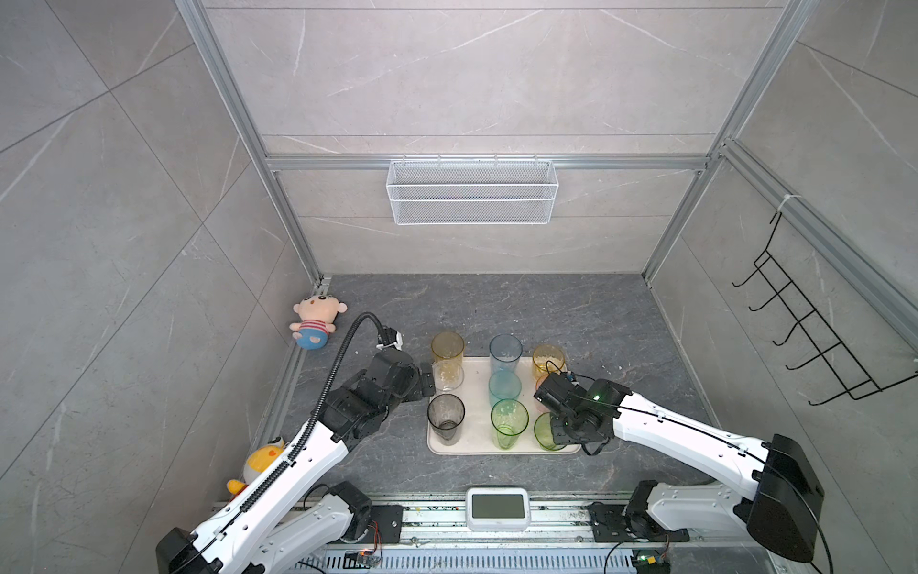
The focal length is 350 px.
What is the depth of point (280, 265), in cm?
103.8
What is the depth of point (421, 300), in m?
1.170
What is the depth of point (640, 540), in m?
0.720
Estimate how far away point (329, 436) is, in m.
0.482
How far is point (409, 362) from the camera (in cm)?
57.3
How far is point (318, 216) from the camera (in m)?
1.092
